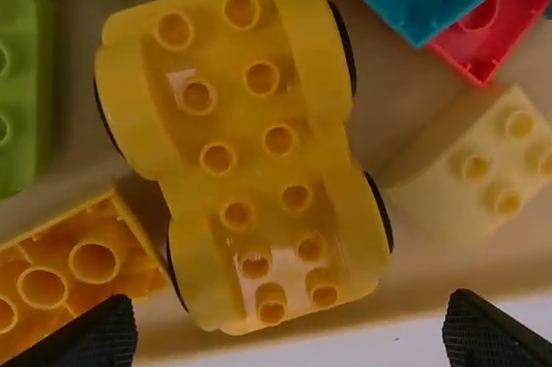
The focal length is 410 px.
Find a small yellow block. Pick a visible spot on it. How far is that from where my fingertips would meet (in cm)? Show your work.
Where the fingertips would meet: at (291, 315), depth ≈ 9.5 cm
Small yellow block: at (470, 173), depth ≈ 11.7 cm
Forward = object depth − fingertip depth = 11.7 − 9.5 = 2.2 cm
Right of the fingertips ≈ 5.2 cm
Down from the fingertips ≈ -3.3 cm
Distance = √(forward² + right² + down²) = √(2.2² + 5.2² + (-3.3)²) = 6.5 cm
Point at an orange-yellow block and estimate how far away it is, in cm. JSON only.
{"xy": [224, 85], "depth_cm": 9.6}
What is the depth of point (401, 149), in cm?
13.2
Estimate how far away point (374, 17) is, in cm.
12.0
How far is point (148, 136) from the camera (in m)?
0.092
